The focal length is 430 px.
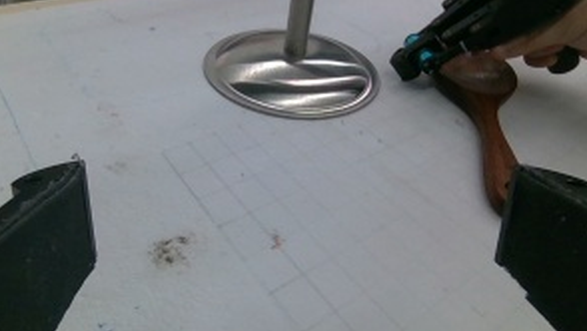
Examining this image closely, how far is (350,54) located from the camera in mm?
396

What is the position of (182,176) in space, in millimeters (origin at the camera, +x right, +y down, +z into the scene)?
(-68, 7, 259)

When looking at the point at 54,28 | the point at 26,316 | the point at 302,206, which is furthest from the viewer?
the point at 54,28

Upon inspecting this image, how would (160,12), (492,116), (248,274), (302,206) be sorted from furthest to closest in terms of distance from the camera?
(160,12)
(492,116)
(302,206)
(248,274)

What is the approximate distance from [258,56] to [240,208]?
0.576 feet

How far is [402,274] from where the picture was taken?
0.23 metres

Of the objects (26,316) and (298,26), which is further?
(298,26)

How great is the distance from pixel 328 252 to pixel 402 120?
146 millimetres

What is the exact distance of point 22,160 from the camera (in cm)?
25.0

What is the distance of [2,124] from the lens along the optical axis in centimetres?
27.2

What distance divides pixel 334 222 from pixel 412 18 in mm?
334

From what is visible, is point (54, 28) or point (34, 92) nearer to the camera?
point (34, 92)

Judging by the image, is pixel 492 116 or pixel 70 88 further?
pixel 492 116

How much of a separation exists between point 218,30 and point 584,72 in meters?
0.36

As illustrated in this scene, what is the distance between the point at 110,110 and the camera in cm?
29.9

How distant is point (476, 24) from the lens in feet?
1.10

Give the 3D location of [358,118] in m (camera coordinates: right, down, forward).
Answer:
(0.048, -0.035, 0.331)

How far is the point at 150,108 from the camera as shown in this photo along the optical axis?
1.009ft

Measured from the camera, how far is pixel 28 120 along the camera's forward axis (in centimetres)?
27.9

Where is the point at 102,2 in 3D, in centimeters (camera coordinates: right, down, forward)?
(-20.2, -17.2, 43.6)

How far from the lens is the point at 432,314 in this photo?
214mm

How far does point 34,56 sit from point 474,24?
351 millimetres

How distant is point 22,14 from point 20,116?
0.18 meters
